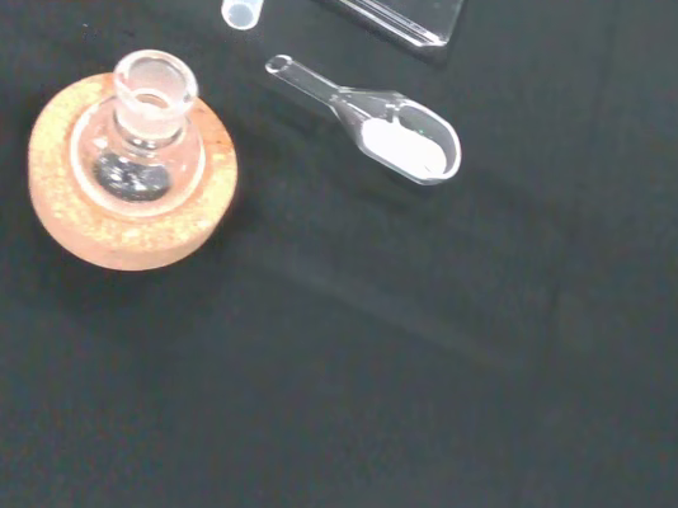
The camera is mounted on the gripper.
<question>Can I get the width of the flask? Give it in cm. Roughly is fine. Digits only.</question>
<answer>5</answer>
